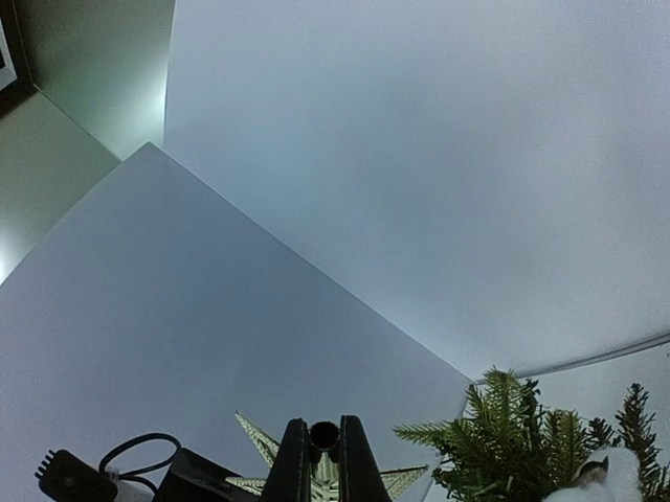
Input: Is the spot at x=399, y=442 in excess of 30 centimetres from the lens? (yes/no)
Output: Yes
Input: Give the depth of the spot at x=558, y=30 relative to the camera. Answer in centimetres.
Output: 24.2
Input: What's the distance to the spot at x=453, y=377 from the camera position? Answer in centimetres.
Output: 78.0
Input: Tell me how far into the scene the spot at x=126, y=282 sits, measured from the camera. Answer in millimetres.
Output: 604
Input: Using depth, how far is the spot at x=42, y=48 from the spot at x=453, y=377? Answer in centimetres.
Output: 176.0
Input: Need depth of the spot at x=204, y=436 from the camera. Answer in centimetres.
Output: 55.1
